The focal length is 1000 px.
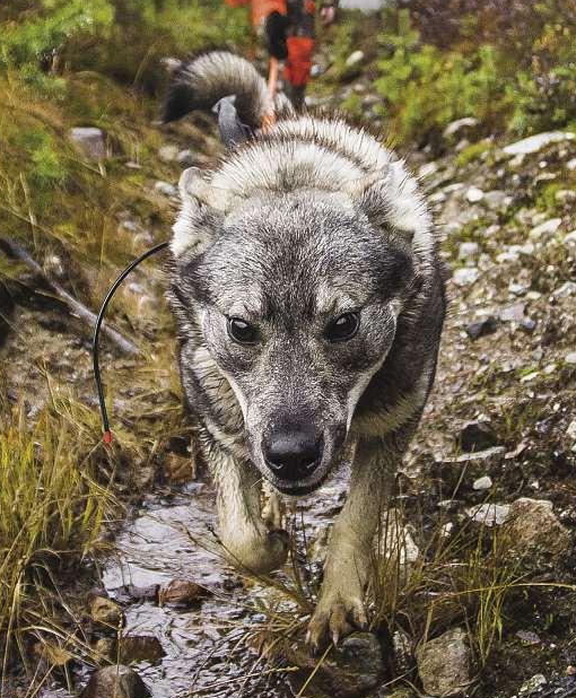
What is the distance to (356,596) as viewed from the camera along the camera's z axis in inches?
138

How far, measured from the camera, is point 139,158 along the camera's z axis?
8.18 meters

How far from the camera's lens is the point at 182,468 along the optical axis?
16.6 feet

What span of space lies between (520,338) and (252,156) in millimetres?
2040

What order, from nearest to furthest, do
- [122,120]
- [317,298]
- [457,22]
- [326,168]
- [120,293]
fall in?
[317,298]
[326,168]
[120,293]
[122,120]
[457,22]

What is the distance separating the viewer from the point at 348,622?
3514 mm

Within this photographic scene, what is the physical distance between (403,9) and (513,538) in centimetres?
1068

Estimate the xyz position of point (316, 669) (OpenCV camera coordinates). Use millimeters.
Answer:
(98, 1095, 3321)

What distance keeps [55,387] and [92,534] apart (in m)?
1.09

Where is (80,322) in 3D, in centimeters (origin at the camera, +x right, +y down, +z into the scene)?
(-117, -14, 571)

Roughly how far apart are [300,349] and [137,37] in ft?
27.2

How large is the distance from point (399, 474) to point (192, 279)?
155 centimetres

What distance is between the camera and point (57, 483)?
4.05m

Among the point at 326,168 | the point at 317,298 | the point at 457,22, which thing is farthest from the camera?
the point at 457,22

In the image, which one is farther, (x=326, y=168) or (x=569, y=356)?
(x=569, y=356)

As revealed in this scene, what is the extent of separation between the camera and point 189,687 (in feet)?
11.1

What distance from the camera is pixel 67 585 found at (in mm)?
3936

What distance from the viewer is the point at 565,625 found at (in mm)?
3254

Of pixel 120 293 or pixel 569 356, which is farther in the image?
pixel 120 293

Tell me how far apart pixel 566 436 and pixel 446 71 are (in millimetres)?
6170

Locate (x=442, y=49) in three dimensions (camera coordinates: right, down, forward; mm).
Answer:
(1609, -3092, 10711)

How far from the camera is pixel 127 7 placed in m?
11.8
